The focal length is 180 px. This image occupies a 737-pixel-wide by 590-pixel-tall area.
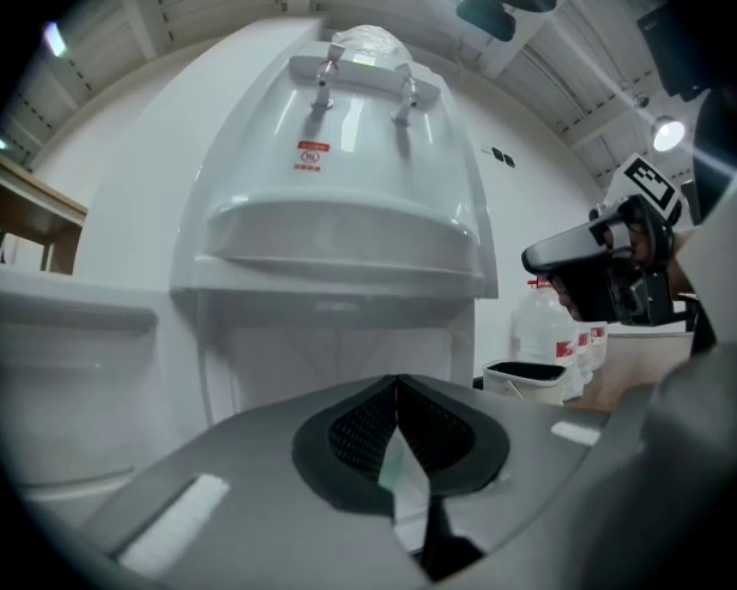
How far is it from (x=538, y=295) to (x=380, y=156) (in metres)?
0.81

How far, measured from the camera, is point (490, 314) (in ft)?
2.15

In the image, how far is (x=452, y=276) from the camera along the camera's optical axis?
144mm

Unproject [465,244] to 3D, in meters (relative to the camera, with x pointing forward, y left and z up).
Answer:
(0.137, -0.082, 0.043)

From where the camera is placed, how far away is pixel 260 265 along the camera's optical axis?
0.11 metres

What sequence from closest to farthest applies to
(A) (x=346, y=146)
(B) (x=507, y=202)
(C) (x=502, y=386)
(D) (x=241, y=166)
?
(D) (x=241, y=166)
(A) (x=346, y=146)
(C) (x=502, y=386)
(B) (x=507, y=202)

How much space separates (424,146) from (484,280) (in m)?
0.19

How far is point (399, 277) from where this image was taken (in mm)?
130

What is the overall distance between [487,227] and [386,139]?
0.16 meters

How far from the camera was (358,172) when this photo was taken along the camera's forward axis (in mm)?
167

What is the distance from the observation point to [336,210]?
3.95 inches

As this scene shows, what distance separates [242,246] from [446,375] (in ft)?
0.79

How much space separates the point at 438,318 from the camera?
0.625 feet

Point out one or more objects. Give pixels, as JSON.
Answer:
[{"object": "open cabinet", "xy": [336, 362]}]

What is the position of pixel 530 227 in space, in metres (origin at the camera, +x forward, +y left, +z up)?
(0.791, -0.946, 0.393)

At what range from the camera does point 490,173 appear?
76.6cm

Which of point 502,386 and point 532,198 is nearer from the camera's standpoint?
point 502,386

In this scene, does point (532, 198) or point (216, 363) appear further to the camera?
point (532, 198)
